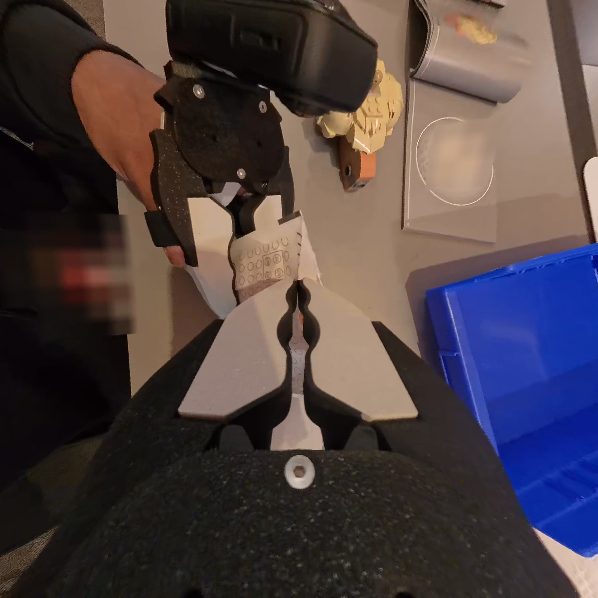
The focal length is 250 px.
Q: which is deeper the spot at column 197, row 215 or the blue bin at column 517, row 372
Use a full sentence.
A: As for the spot at column 197, row 215 and the blue bin at column 517, row 372, the farther away is the blue bin at column 517, row 372.
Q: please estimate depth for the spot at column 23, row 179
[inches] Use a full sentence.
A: In this image, the depth of the spot at column 23, row 179 is roughly 7.7 inches.
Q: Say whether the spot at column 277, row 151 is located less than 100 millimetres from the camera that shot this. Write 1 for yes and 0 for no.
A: 0
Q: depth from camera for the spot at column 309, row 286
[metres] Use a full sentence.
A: The z-distance from the camera to the spot at column 309, row 286 is 0.116 metres.
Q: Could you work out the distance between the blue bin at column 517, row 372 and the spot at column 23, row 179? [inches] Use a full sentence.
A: The vector from the blue bin at column 517, row 372 to the spot at column 23, row 179 has a length of 20.3 inches.
